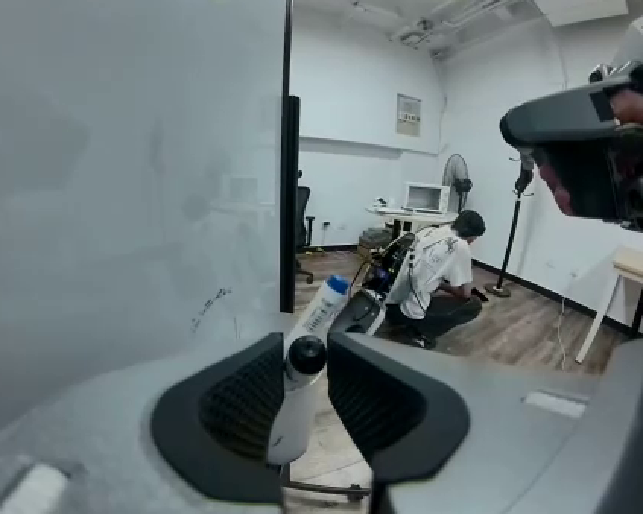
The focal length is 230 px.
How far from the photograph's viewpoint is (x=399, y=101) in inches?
108.20

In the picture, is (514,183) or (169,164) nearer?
(169,164)

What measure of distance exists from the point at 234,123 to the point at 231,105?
1.3 centimetres

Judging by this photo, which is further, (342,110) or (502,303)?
(342,110)

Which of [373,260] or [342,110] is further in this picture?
[342,110]

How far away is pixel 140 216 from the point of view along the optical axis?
0.068 meters

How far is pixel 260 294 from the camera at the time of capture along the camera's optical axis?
0.233 metres

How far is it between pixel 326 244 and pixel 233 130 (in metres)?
3.015

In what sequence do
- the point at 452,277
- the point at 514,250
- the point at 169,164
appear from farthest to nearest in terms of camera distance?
the point at 514,250
the point at 452,277
the point at 169,164

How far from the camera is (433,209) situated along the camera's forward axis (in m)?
2.205

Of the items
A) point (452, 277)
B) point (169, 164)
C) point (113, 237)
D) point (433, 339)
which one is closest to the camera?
point (113, 237)

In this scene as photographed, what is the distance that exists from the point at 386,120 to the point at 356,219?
1.467 meters

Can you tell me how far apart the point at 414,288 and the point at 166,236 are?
52.85 inches

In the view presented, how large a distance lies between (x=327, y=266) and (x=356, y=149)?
158.2cm

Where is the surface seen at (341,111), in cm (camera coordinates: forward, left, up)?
(253.8, -27.5, 182.0)

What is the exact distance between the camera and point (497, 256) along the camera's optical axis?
265.6 cm

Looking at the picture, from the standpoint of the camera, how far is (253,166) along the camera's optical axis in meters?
0.174

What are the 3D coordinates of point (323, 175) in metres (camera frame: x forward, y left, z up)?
(2.773, -0.027, 1.027)

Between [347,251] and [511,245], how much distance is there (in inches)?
80.53

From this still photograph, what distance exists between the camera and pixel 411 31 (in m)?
2.130

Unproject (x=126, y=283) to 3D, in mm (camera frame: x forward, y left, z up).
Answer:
(66, 68, -12)

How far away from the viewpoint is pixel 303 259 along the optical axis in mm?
2850

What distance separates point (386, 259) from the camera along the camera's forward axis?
4.693 feet
